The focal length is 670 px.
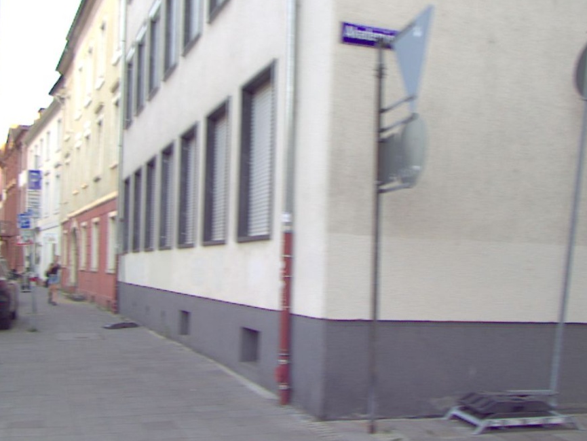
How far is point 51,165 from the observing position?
127 ft

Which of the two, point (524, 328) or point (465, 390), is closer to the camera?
point (465, 390)

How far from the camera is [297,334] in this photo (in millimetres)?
6976

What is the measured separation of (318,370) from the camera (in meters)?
6.44

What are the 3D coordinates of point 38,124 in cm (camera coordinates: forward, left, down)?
(4363, 1682, -604)

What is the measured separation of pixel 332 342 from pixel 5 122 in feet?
187

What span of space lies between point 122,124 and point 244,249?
1184 cm

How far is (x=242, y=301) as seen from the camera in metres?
8.60

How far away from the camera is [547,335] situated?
7.27 m

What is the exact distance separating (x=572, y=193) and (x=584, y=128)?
29.5 inches

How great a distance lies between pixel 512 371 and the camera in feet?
23.3

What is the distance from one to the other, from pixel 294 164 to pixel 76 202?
2305 centimetres

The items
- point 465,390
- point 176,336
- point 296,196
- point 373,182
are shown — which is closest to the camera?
point 373,182

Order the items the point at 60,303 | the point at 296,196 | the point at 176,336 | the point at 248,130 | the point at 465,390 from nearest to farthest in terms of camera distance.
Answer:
the point at 465,390 < the point at 296,196 < the point at 248,130 < the point at 176,336 < the point at 60,303

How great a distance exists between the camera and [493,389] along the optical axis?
21.3 feet

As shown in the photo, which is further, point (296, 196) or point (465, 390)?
point (296, 196)

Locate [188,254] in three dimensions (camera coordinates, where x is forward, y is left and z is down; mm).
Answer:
(11410, 1818, 560)

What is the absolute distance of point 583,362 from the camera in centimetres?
740

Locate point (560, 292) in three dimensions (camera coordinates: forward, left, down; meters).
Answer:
(7.07, -2.75, 0.73)

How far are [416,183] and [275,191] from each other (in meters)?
1.72

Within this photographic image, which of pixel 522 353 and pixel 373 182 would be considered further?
pixel 522 353

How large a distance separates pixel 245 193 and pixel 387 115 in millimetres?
2988

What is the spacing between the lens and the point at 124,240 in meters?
19.1
